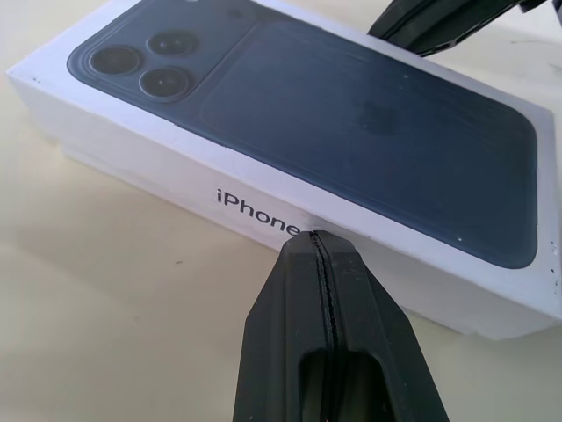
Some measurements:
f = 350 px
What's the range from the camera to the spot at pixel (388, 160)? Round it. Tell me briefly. The spot at pixel (388, 160) has a depth from the camera of 0.10m.
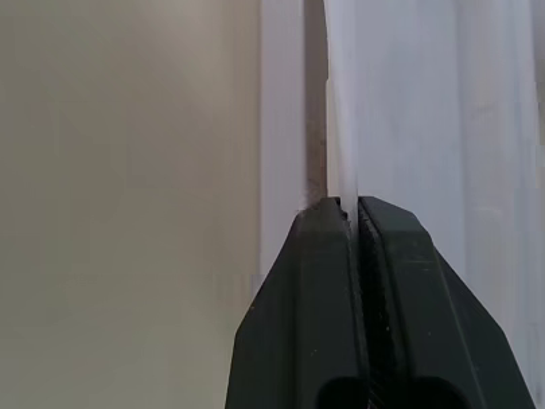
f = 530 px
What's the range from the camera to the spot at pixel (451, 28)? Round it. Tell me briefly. The spot at pixel (451, 28) has a depth from the camera of 0.14m.
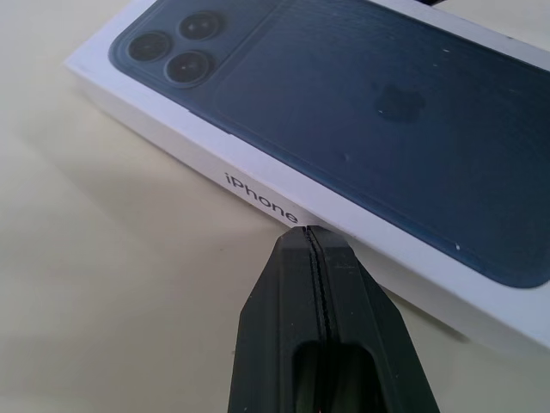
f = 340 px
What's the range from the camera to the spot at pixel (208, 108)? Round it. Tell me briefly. The spot at pixel (208, 108) has a depth from the camera of 0.10m.
